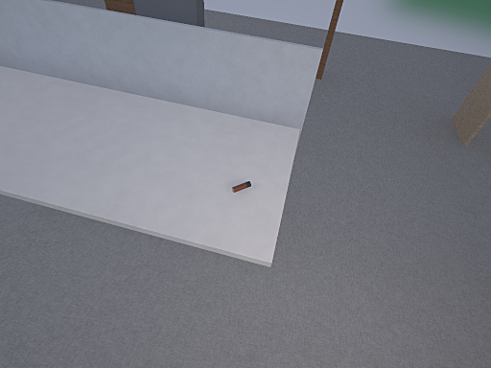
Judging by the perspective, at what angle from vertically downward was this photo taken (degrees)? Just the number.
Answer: 43
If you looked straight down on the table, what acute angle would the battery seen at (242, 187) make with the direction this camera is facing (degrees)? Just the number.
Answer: 55
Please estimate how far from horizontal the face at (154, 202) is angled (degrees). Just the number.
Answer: 0
